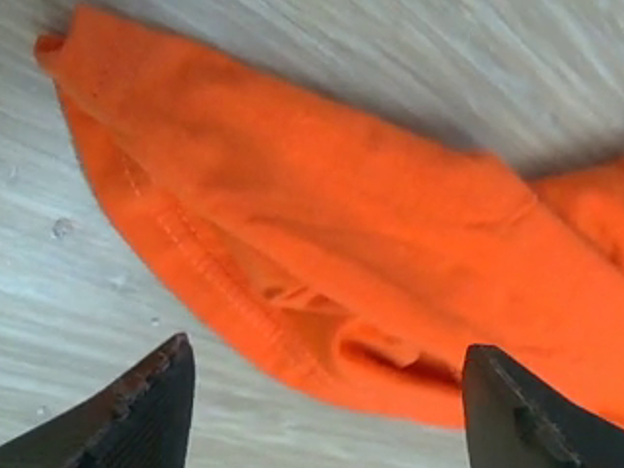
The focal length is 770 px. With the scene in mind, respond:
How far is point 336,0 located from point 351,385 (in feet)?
0.434

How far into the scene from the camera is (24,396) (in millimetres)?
228

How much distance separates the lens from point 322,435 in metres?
0.303

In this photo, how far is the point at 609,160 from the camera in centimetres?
31.6

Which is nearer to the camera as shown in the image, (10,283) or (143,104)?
(143,104)

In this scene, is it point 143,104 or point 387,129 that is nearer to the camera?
point 143,104

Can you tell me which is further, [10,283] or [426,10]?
[426,10]

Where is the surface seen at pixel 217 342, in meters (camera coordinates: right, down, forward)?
(-0.031, 0.036, 0.256)

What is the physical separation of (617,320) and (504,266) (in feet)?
0.224

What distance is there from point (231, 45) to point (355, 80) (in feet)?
0.143

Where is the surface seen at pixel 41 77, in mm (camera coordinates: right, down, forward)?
(-66, -38, 191)

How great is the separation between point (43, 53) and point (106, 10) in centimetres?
2.3

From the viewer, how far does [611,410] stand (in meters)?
0.330

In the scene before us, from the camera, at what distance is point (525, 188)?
259mm

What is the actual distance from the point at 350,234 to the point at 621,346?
0.145 meters

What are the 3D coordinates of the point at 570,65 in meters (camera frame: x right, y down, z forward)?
(0.095, -0.062, 0.280)

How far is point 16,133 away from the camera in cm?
19.5

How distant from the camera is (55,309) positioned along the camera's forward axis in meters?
0.221

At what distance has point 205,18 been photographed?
0.205 metres

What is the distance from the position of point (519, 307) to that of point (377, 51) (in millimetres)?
105

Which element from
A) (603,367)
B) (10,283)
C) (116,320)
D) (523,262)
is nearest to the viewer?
(10,283)

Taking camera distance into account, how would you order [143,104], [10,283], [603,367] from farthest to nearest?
[603,367]
[10,283]
[143,104]

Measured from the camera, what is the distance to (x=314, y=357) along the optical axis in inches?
10.40
